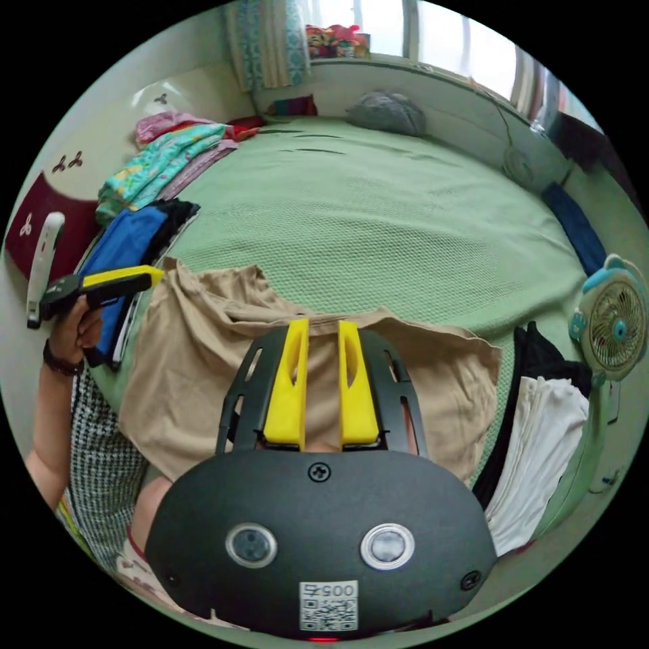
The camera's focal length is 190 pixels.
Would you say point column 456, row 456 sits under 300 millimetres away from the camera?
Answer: Yes.
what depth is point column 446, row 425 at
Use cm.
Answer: Approx. 18.9 centimetres.
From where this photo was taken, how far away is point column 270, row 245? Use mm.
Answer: Approx. 293 millimetres.
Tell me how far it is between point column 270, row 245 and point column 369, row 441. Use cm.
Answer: Approx. 31.4 centimetres.
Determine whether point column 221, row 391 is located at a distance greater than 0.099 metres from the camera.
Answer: Yes.
